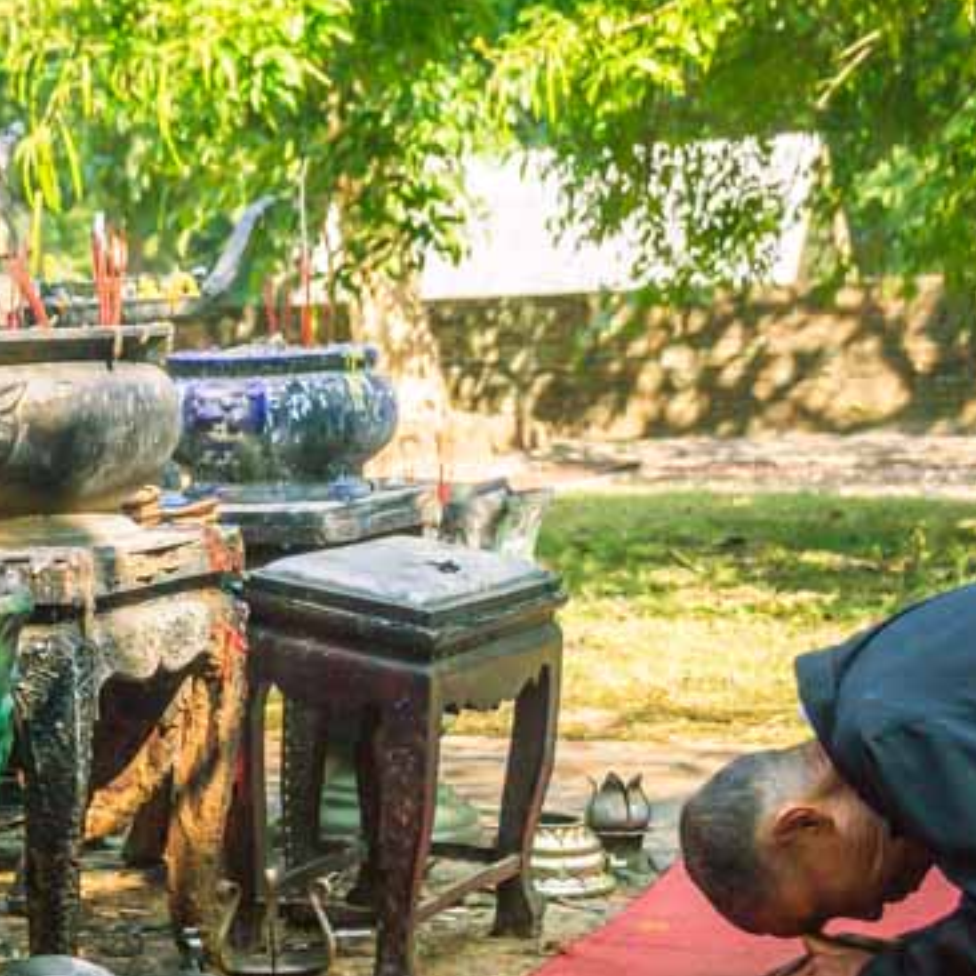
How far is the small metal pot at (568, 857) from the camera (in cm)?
589.5
